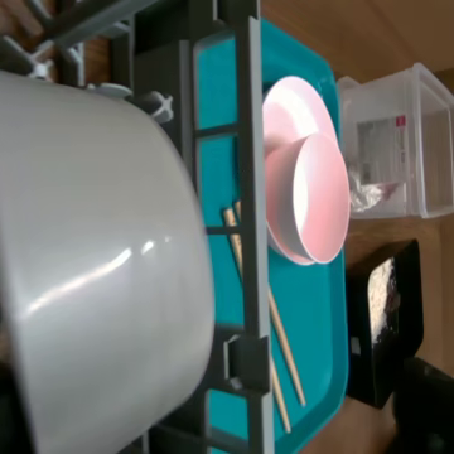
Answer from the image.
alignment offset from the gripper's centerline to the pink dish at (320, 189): 0.091 m to the right, 0.080 m down
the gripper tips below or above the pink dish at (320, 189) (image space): below
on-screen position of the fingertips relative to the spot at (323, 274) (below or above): below
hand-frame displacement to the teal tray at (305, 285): 0.080 m to the right, 0.183 m down, 0.307 m forward
